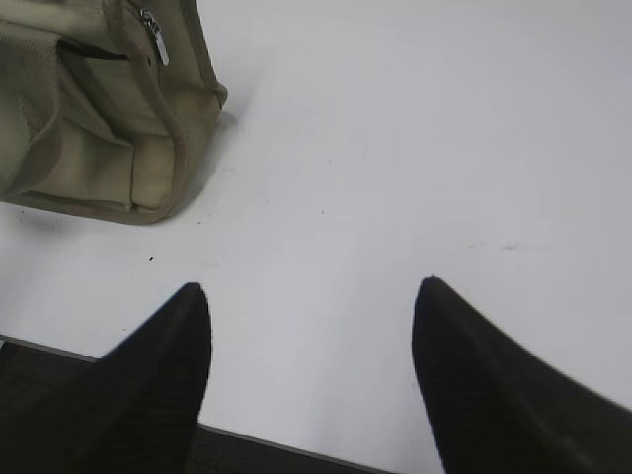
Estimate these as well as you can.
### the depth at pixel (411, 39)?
0.523 meters or so.

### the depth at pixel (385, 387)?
0.320 meters or so.

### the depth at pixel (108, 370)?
0.081 meters or so.

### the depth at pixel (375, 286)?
0.361 meters or so.

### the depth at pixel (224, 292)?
0.360 meters or so.

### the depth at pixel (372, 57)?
0.508 meters or so.

